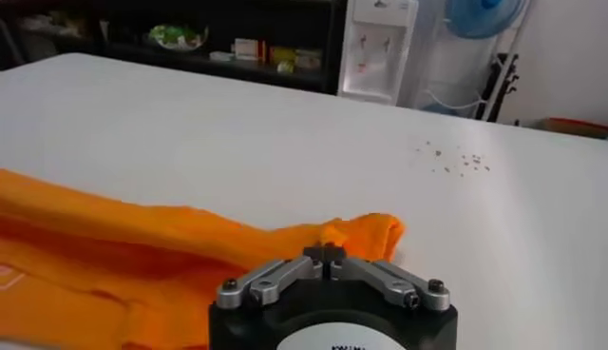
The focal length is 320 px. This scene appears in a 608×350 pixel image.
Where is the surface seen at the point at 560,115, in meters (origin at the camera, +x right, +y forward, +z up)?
(1.369, 1.684, 0.340)

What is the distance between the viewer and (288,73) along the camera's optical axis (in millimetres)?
1663

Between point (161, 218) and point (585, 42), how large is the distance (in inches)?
78.75

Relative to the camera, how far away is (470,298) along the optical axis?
284mm

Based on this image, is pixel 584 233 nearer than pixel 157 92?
Yes

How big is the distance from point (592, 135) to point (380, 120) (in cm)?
173.6

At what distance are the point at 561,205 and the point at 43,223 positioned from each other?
59.4 centimetres

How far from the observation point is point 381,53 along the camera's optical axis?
4.664ft

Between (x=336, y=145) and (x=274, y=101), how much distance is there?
18.5 cm

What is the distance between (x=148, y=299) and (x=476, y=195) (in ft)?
1.273

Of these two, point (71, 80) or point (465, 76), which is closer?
point (71, 80)

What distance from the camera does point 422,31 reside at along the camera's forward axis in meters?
1.563

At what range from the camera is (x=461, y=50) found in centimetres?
162.1

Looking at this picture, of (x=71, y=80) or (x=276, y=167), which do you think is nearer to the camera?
(x=276, y=167)

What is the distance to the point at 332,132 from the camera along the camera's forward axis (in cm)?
51.5

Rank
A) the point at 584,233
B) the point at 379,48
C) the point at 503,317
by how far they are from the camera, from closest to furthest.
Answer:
the point at 503,317
the point at 584,233
the point at 379,48

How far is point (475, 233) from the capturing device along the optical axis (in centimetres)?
34.9

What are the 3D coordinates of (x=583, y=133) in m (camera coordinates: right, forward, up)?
(1.451, 1.639, 0.236)

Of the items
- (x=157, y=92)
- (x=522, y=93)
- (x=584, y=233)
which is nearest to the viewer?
(x=584, y=233)

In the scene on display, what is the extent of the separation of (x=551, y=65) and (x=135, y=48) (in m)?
2.268

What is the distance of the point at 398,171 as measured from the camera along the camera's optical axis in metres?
0.438

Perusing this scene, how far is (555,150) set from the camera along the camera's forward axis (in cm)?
50.9

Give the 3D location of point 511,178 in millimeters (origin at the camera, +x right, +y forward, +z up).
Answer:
(288, 440, 0)
